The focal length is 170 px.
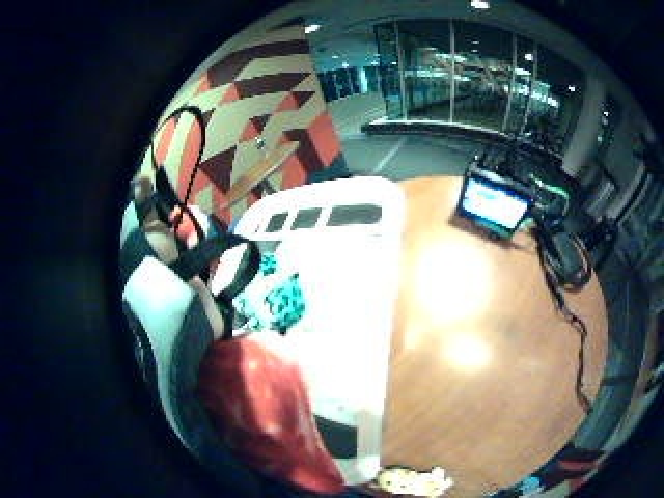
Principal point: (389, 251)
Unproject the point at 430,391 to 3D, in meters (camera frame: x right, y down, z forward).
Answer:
(0.055, 0.186, 0.170)

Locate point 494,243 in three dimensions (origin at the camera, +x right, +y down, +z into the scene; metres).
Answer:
(0.189, -0.013, 0.267)

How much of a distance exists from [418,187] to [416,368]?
0.35m

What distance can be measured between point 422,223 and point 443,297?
144 millimetres

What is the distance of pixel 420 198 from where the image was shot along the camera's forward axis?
34.7 cm

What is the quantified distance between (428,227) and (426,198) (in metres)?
0.08

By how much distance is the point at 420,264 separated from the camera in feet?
0.89

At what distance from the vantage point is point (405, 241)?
0.976 ft

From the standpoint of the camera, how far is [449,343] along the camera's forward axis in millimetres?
202

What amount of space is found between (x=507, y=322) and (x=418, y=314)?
0.14 meters

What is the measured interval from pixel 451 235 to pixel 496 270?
102 mm

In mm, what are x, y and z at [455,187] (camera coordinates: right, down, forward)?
(148, -142, 346)

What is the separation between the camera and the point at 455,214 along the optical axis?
0.31 meters

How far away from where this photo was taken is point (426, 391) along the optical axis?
0.561ft

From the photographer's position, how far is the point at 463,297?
0.762 feet

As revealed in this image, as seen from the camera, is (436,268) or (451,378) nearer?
(451,378)

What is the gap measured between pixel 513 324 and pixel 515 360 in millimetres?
55

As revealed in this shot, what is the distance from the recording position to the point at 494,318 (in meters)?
0.21

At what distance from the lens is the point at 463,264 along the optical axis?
0.26m

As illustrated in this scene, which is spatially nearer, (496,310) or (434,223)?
(496,310)
